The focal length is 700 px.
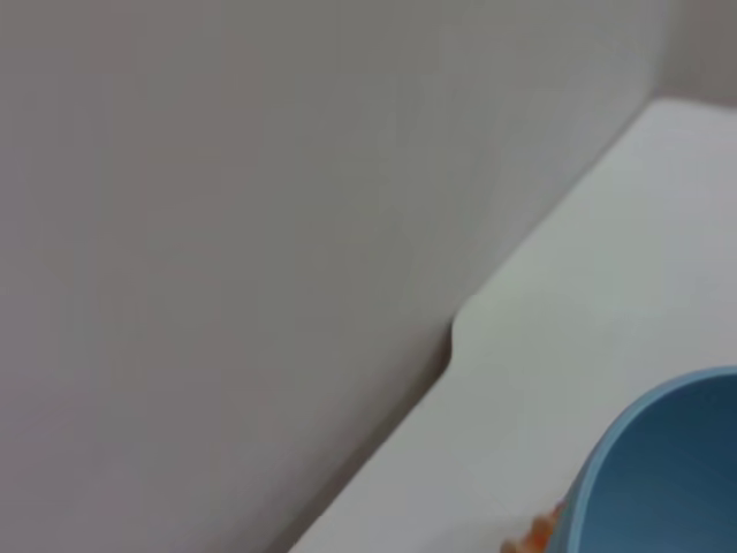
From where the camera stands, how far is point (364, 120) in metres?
0.347

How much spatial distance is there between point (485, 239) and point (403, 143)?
0.154 metres

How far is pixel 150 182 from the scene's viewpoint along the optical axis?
25.7 centimetres

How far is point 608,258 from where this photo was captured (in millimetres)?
543

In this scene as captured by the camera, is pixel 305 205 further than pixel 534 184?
No

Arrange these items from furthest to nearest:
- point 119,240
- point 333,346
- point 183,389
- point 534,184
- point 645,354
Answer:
point 534,184
point 645,354
point 333,346
point 183,389
point 119,240

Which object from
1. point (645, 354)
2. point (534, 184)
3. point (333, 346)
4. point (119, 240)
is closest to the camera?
point (119, 240)

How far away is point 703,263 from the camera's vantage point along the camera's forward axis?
20.83 inches

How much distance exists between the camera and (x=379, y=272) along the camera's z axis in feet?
1.344

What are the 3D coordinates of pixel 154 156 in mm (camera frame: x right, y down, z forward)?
(-74, -45, 255)

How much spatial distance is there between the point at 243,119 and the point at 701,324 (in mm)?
357

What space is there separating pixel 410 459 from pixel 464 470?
33 mm

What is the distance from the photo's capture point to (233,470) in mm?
363

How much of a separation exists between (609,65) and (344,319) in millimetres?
357

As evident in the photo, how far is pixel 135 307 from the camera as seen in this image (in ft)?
0.893

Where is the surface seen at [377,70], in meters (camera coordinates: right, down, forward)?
(0.008, -0.102, 0.342)

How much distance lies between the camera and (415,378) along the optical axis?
19.59 inches

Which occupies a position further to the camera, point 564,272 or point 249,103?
point 564,272

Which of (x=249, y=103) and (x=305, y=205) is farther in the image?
(x=305, y=205)

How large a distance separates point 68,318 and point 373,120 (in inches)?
6.99

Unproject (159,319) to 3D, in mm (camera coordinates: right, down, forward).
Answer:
(-81, 16, 284)

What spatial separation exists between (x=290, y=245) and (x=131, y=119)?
11.0cm

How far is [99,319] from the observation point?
10.27 inches
